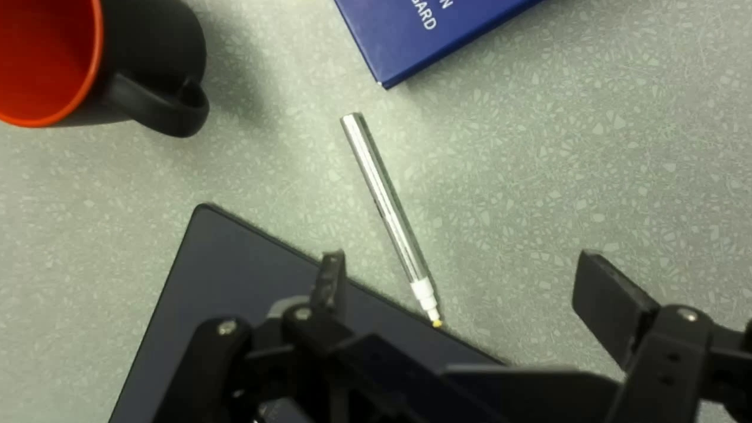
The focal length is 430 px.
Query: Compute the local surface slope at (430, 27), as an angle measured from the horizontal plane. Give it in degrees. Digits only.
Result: 1
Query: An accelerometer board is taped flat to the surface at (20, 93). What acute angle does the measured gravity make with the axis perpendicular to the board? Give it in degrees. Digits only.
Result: 86
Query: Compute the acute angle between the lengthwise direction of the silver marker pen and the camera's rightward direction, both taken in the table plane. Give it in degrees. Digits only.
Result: 65
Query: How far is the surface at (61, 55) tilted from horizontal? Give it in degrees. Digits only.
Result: 85
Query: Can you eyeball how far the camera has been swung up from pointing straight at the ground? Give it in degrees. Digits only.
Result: 18
